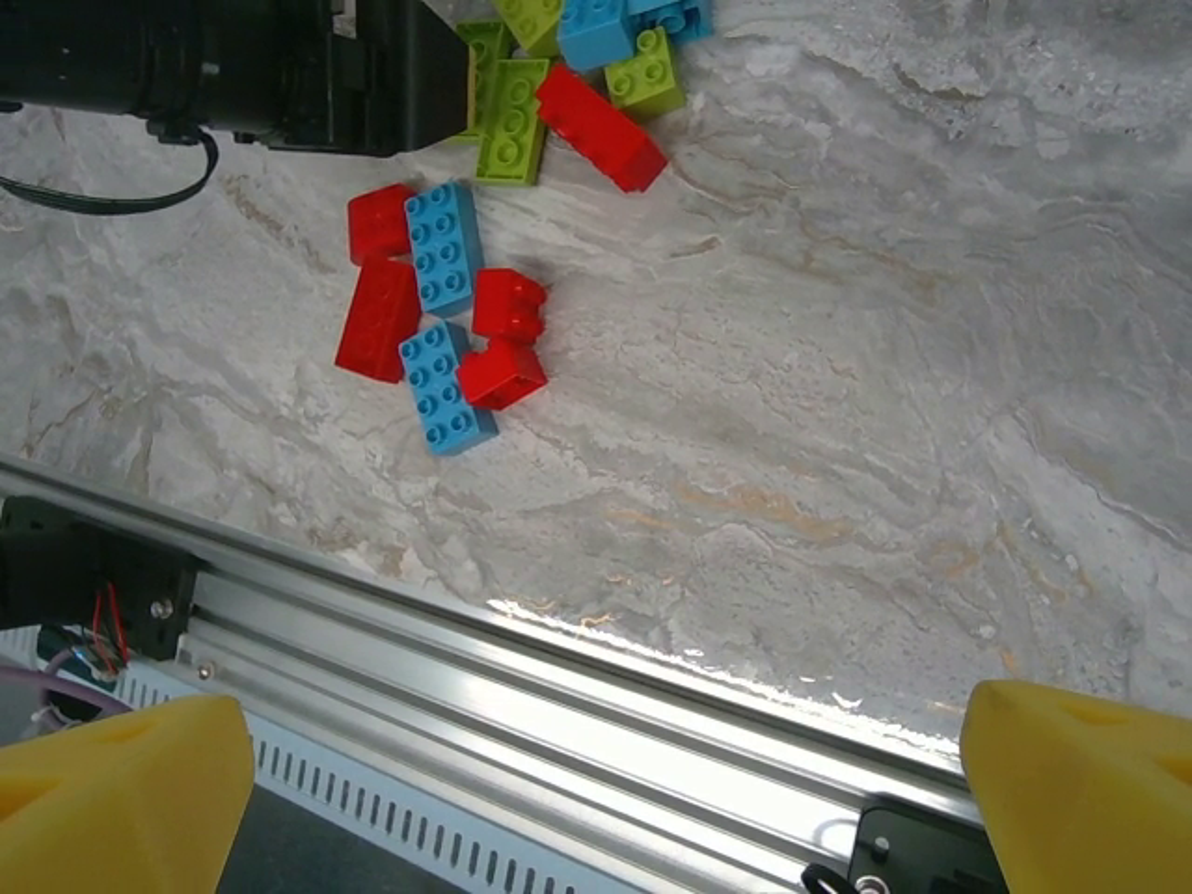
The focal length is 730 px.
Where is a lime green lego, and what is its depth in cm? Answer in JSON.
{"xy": [643, 82], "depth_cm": 33.8}
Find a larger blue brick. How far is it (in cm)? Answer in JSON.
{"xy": [444, 233], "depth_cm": 37.5}
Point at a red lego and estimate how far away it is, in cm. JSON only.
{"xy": [572, 110], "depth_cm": 33.8}
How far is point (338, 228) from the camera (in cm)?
43.1
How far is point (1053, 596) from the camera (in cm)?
27.9
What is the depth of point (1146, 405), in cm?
27.1
